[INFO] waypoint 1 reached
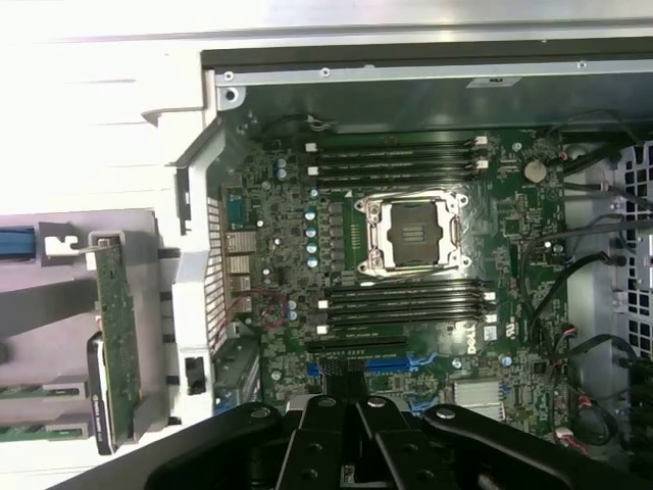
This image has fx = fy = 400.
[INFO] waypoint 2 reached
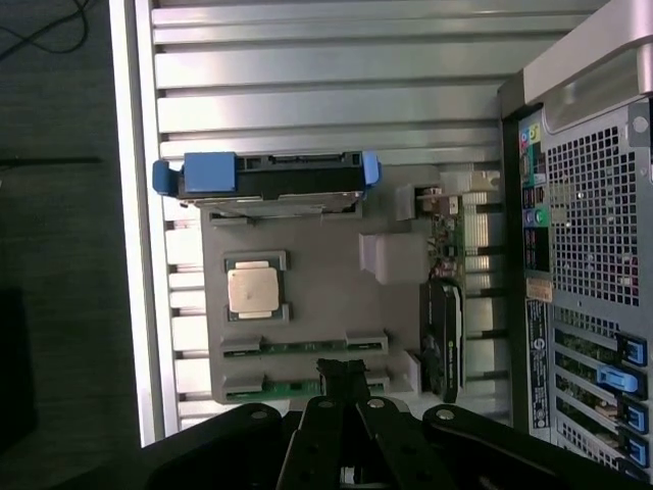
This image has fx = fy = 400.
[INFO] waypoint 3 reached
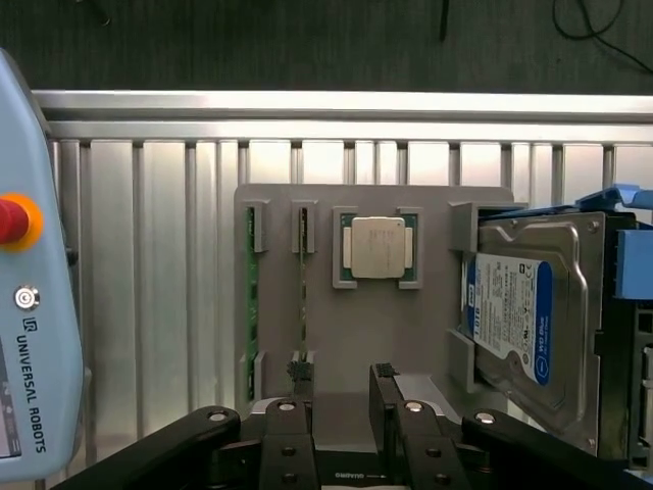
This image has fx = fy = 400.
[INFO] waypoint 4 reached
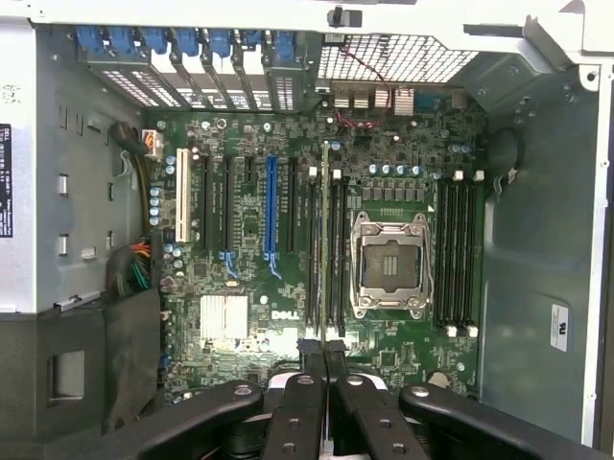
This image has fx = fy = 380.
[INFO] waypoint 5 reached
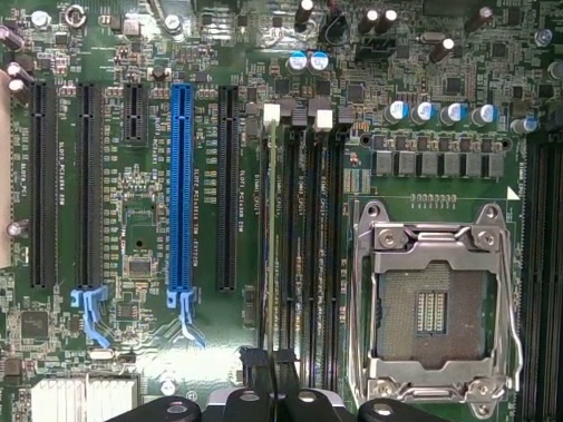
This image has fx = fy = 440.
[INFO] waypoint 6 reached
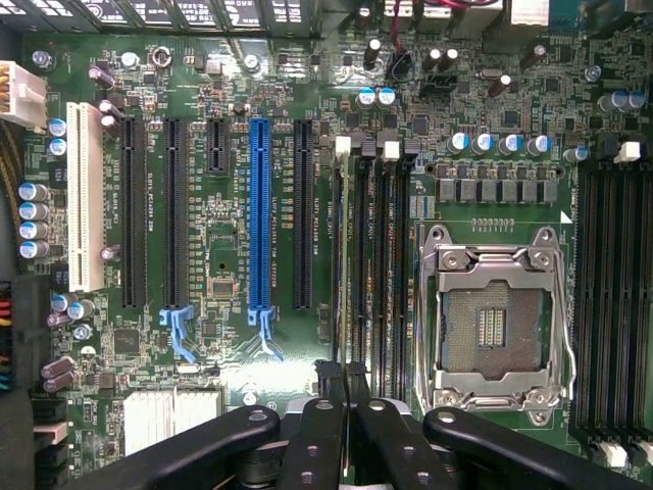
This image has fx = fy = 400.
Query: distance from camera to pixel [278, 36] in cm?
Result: 19.6cm
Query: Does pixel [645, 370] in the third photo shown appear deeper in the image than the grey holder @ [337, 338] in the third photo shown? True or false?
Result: false
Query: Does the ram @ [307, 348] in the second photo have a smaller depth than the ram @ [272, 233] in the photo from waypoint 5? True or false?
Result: false
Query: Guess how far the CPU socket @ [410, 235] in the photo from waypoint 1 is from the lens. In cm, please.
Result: 35.8cm
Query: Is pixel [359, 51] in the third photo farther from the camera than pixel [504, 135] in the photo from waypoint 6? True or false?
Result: true
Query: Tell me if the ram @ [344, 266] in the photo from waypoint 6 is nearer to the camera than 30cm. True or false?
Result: true
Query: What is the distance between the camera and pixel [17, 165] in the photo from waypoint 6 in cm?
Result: 19.0cm
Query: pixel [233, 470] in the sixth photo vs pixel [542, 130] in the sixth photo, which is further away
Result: pixel [542, 130] in the sixth photo
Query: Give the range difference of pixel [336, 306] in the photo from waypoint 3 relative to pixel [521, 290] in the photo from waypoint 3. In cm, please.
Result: 9.0cm
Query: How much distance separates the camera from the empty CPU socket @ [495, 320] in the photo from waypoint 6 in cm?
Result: 20.2cm
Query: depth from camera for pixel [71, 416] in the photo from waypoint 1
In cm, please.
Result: 35.8cm
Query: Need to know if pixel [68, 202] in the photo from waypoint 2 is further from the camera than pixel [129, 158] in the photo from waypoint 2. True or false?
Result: true
